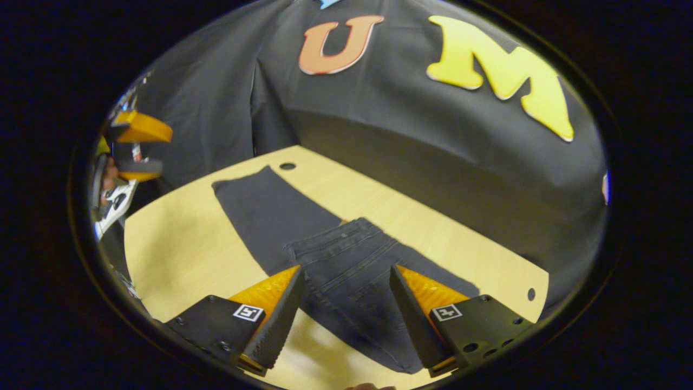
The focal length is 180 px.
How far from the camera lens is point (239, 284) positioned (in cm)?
19.5

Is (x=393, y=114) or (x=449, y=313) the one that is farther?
(x=393, y=114)

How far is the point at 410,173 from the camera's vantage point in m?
0.434

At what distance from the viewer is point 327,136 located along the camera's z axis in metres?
0.558

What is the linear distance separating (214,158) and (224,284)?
2.941 ft

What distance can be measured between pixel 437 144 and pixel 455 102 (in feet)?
0.407

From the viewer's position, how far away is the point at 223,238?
0.841 feet

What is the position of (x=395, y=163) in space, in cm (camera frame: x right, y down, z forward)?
(12.9, -11.0, 44.8)

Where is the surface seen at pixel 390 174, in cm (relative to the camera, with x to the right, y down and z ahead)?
(12.2, -8.0, 48.3)

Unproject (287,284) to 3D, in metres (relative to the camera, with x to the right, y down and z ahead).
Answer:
(-0.045, 0.073, 0.113)

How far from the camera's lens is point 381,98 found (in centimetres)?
38.4

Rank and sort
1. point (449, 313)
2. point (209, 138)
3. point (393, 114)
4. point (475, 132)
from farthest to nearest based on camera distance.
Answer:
point (209, 138) → point (393, 114) → point (475, 132) → point (449, 313)

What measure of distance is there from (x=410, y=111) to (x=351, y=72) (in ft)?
0.800

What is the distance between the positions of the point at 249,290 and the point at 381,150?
454 mm

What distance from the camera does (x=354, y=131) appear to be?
18.70 inches

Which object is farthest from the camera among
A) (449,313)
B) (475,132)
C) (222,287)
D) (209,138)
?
(209,138)

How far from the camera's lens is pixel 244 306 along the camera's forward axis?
0.220ft

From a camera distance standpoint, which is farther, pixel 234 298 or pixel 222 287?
pixel 222 287

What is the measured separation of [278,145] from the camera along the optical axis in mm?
667

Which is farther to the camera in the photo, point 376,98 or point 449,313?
point 376,98

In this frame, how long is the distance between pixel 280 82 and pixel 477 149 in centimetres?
66.3

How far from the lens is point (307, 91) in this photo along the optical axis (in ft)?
1.553

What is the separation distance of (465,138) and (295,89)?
55.4cm
